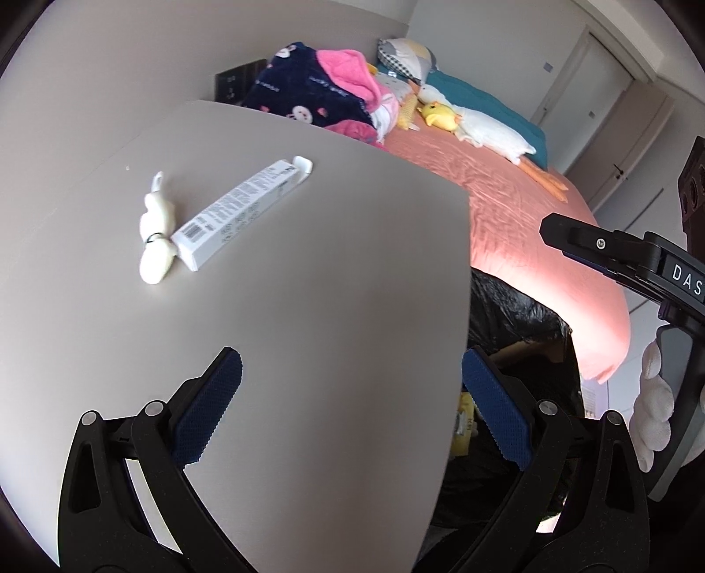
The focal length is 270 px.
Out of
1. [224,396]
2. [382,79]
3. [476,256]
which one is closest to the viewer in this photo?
[224,396]

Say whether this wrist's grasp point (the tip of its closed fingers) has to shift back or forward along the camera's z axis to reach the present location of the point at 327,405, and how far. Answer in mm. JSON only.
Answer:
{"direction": "forward", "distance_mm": 43}

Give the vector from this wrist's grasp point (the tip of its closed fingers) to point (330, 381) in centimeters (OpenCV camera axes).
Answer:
(-1.6, 3.7, 5.3)

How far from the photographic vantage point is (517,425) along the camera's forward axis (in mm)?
60

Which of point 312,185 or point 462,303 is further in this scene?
point 312,185

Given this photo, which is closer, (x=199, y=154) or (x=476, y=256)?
(x=199, y=154)

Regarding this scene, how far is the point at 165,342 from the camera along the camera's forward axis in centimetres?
16.1

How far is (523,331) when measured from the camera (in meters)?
0.455

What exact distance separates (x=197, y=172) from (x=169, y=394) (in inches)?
9.30

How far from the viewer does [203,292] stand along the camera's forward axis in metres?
0.191

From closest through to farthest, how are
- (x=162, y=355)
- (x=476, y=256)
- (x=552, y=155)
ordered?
(x=162, y=355) → (x=476, y=256) → (x=552, y=155)

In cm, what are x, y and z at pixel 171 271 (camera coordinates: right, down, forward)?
(-15.1, -0.7, 19.0)

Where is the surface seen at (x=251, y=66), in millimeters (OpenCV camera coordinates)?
(-220, -463, 422)

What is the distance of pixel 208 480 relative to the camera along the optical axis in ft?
0.398

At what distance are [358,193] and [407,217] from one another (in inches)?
2.43

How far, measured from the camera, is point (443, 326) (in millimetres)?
234

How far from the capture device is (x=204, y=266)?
0.201m

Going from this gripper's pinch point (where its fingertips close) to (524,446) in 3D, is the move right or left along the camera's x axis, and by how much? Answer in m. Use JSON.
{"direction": "right", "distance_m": 0.048}

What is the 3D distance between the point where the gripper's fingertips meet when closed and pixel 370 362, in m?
0.075

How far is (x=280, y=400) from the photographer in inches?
6.57

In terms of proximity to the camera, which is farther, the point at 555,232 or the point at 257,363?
the point at 257,363

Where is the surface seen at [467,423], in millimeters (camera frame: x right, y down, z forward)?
(223, 279, 443)

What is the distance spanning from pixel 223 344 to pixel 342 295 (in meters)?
0.102

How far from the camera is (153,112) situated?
0.896ft

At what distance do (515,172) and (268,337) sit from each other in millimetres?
1563

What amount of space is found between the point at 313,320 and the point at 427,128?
1.301 m

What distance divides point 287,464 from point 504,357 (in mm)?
553
